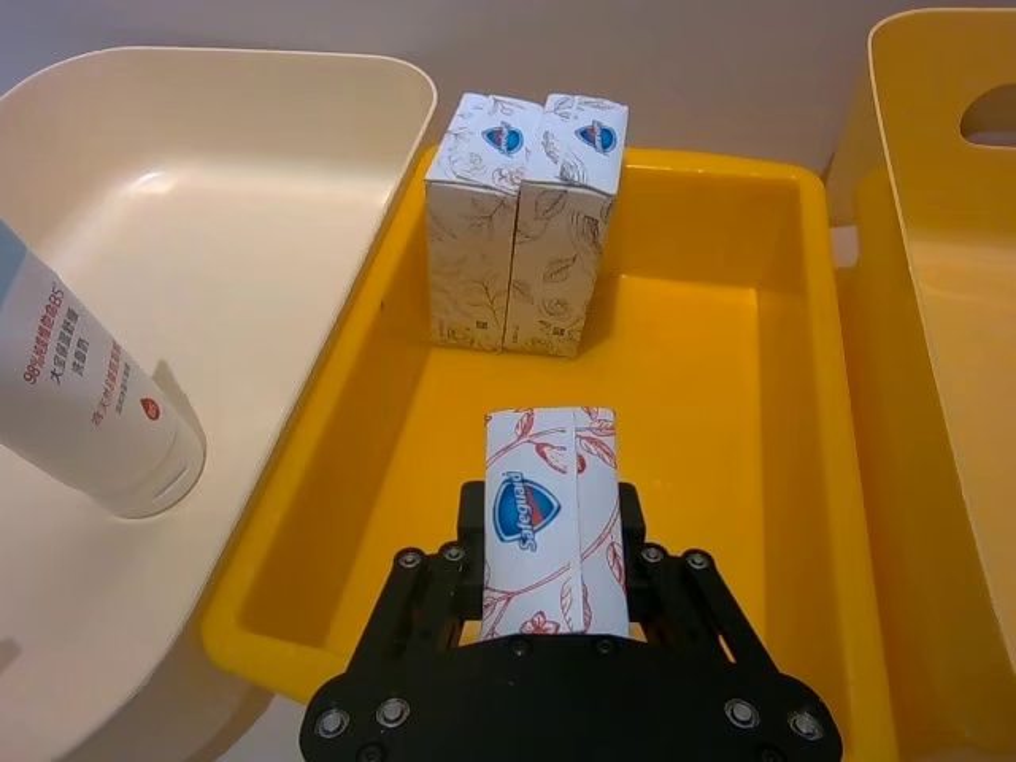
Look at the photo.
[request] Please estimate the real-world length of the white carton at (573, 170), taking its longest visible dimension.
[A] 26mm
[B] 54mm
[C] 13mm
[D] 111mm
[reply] D
